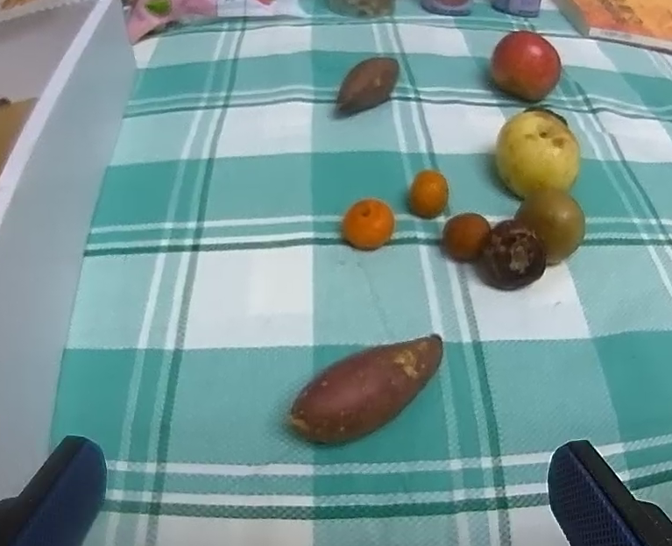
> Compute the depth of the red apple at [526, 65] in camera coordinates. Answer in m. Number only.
0.437
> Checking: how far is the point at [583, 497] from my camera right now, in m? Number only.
0.093
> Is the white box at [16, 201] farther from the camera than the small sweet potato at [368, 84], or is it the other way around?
small sweet potato
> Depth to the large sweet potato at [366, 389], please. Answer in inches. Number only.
9.8
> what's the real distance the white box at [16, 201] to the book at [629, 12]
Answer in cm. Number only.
73.5
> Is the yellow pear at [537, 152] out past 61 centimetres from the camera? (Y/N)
N
